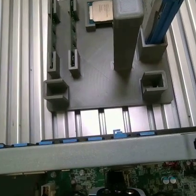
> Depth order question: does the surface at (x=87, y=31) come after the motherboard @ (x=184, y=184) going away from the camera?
yes
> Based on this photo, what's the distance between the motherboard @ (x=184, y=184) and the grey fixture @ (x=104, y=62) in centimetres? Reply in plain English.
22.2 centimetres or so.
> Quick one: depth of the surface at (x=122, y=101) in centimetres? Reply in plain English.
Maybe 30.2 centimetres.
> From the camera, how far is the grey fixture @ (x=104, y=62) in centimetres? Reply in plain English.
Roughly 32.3 centimetres.
